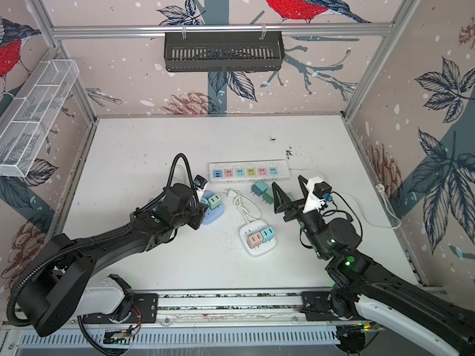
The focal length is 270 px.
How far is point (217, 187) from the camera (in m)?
0.99
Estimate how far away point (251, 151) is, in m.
1.10
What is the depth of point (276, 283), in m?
0.79
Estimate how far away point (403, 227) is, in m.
0.94
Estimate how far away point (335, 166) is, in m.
1.05
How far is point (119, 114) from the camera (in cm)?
126.5
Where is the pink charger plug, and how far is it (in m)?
(255, 240), 0.799 m
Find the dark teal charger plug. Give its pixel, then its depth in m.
(259, 188), 0.964 m
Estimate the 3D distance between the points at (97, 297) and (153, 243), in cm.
15.0
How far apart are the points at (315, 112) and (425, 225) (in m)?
0.62
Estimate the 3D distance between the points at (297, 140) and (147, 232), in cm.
77.9
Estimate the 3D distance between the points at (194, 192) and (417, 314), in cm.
52.1
